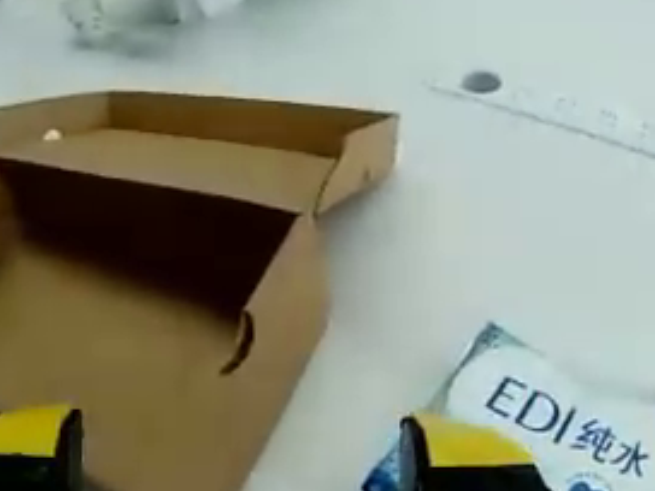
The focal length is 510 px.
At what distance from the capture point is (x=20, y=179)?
1.138ft

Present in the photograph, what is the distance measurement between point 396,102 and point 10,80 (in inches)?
24.89

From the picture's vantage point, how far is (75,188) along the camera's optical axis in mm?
320

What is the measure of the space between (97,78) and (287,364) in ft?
1.762

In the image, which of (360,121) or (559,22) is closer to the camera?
(360,121)

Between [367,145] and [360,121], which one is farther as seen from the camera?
[360,121]

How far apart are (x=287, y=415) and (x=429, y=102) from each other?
0.308 meters

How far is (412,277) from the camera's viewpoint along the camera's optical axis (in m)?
0.321

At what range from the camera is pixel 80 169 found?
12.06 inches

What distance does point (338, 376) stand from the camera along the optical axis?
0.926 ft

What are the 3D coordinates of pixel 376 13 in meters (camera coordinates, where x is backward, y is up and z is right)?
(-0.601, 0.292, 0.071)

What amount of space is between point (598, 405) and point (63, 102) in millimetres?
465

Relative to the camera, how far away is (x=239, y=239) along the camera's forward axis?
279 mm

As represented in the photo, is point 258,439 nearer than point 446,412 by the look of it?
No

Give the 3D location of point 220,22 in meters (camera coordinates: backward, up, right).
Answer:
(-0.662, 0.316, -0.146)

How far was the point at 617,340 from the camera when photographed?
0.264m

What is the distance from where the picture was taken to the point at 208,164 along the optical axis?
343 millimetres

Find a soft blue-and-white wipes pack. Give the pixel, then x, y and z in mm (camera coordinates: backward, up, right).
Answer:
(574, 463), at (-165, -84, 96)
